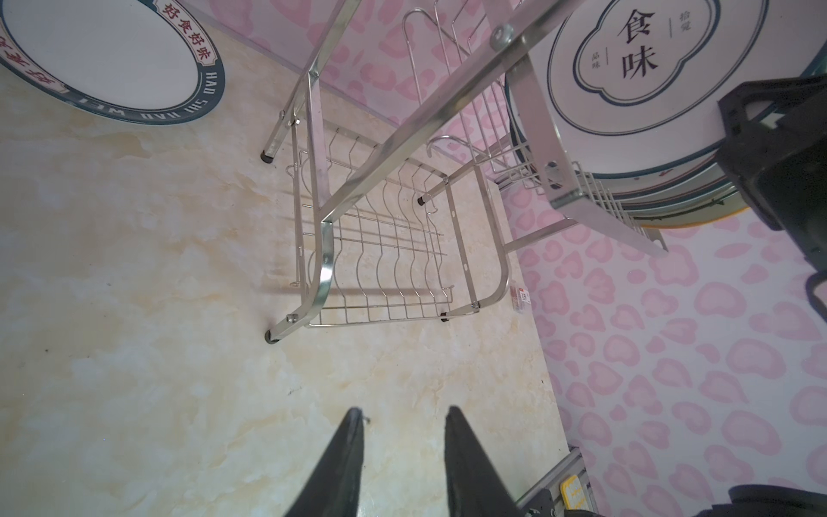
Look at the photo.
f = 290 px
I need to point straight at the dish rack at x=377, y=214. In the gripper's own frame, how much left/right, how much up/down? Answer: left by 3.9 centimetres, then down by 7.6 centimetres
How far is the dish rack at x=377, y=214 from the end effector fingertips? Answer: 43.8 centimetres
